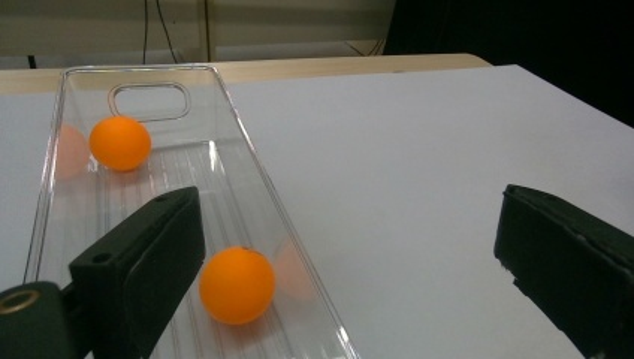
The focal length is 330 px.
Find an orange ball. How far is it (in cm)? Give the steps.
Location: (237, 289)
Opposite edges: (237, 247), (237, 323)
Size in pixels = 323 − 247 = 76 px
True size ≈ 3.8 cm
Depth = focal length × true size / size in pixels = 330 × 3.8 / 76 = 16.5 cm
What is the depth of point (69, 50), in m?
1.199
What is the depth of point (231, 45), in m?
1.464
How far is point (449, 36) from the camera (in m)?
1.353
